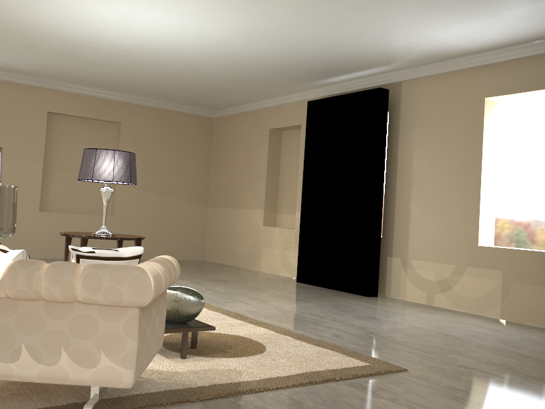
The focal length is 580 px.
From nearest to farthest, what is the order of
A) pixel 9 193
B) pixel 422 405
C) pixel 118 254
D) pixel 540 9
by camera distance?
pixel 118 254 < pixel 422 405 < pixel 9 193 < pixel 540 9

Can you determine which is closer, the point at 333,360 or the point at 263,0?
the point at 333,360

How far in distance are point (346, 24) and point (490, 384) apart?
304 cm

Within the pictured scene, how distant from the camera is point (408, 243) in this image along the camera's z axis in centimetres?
591

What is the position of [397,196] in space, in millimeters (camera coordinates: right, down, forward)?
(1289, -87, 6071)

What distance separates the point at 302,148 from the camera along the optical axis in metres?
7.38

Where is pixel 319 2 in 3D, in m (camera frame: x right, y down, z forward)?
(0.36, -1.51, 4.33)

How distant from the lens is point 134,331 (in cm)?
190

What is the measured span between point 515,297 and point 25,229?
231 inches

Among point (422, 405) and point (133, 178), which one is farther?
point (133, 178)

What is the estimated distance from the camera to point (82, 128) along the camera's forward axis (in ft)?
26.6

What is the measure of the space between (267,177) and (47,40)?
3.35m

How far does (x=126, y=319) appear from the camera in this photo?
1.90 meters

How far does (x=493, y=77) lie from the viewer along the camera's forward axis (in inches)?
206

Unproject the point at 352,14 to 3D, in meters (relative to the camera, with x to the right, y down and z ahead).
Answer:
(0.63, -1.49, 4.54)

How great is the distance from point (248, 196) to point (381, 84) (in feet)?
9.18

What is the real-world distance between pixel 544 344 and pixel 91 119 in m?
6.36

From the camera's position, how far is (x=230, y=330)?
372cm

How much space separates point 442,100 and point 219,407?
4.27 metres

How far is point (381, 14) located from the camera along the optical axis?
4513 mm

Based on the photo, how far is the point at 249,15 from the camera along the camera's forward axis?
185 inches

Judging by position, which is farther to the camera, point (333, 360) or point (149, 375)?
point (333, 360)

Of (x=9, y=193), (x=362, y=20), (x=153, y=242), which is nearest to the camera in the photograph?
(x=9, y=193)
